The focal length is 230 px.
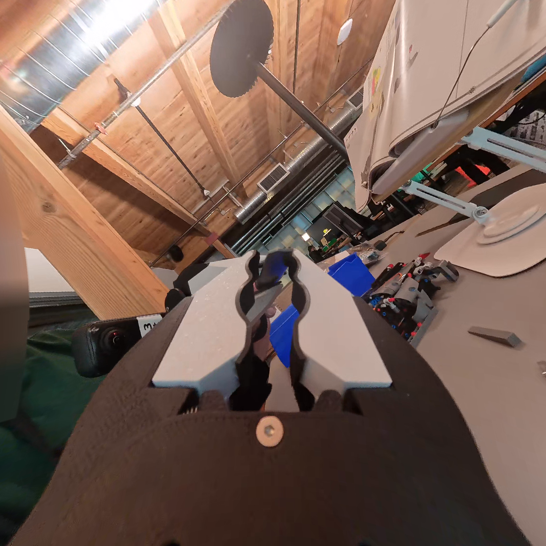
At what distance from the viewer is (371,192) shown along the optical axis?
432mm

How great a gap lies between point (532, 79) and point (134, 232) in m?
4.92

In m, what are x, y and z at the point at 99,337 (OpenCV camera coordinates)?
(-0.144, 0.053, 0.189)

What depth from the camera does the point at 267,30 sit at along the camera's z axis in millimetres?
1138

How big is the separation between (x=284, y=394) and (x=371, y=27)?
6404 mm

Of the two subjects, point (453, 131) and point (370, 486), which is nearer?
point (370, 486)

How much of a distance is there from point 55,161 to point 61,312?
1.56 meters

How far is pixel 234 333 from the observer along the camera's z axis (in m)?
0.08

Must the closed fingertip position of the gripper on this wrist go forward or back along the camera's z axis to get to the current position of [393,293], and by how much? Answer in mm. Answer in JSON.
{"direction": "forward", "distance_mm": 168}

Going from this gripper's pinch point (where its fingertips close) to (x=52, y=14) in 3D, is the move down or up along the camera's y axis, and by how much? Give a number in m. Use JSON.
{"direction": "up", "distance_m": 1.324}

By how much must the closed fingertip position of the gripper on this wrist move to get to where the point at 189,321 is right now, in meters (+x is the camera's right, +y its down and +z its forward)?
(-0.030, 0.032, -0.071)

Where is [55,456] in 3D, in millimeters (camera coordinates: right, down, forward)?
(-209, 176, 220)

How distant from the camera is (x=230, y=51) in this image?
1.09 m

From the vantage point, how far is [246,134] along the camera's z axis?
434.6cm

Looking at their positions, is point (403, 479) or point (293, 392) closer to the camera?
point (403, 479)

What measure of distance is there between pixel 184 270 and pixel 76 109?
3054mm

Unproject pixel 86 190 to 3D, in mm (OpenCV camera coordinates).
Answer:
(-2337, -1034, 2876)

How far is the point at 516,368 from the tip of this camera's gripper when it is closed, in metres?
0.20

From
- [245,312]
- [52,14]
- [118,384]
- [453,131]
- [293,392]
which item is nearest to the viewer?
[118,384]

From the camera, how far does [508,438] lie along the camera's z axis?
0.465ft

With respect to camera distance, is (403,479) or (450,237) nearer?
(403,479)

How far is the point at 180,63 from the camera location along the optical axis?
2.21m

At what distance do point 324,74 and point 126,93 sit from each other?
3.63 m

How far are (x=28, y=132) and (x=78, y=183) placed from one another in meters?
1.60

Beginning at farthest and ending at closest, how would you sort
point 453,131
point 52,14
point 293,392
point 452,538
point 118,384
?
point 52,14 > point 293,392 > point 453,131 > point 118,384 > point 452,538

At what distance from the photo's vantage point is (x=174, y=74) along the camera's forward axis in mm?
2557

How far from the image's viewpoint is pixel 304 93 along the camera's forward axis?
462.6 centimetres
